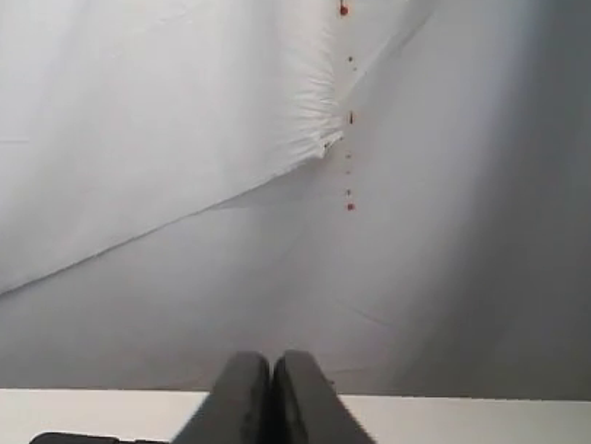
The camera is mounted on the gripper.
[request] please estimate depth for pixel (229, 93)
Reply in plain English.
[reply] Pixel (229, 93) is at a depth of 949 mm.
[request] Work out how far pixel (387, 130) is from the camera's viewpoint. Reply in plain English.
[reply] In camera coordinates, pixel (387, 130) has a depth of 980 mm.
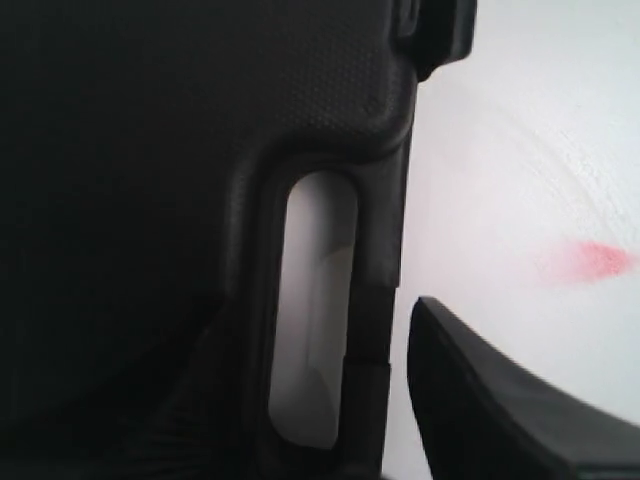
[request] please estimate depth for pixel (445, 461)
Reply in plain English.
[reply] Pixel (445, 461) is at a depth of 91 mm.
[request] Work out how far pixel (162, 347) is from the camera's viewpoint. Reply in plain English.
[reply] In camera coordinates, pixel (162, 347) has a depth of 89 mm.
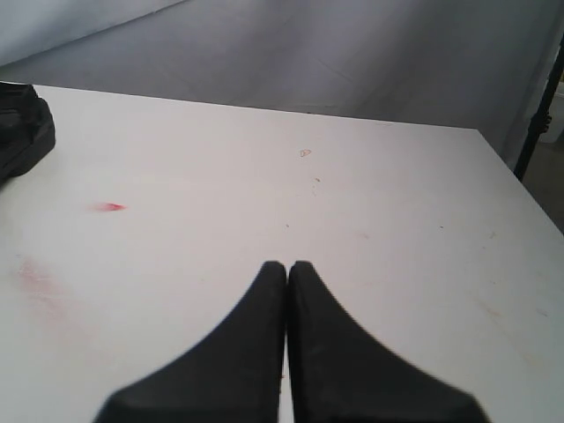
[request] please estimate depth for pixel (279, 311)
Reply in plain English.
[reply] Pixel (279, 311) is at a depth of 90 mm.
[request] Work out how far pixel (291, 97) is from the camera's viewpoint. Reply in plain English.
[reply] In camera coordinates, pixel (291, 97) has a depth of 982 mm.
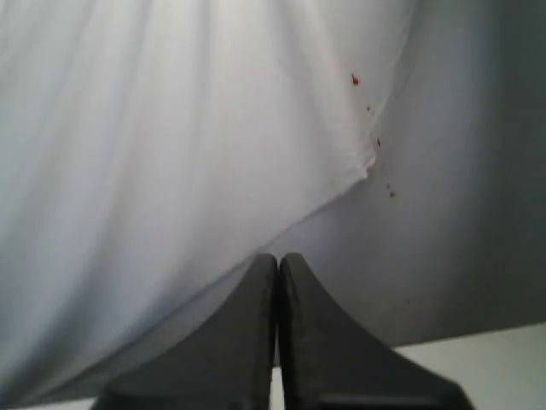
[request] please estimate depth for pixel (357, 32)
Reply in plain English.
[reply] Pixel (357, 32) is at a depth of 809 mm.
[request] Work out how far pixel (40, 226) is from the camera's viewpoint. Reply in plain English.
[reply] In camera coordinates, pixel (40, 226) has a depth of 920 mm.
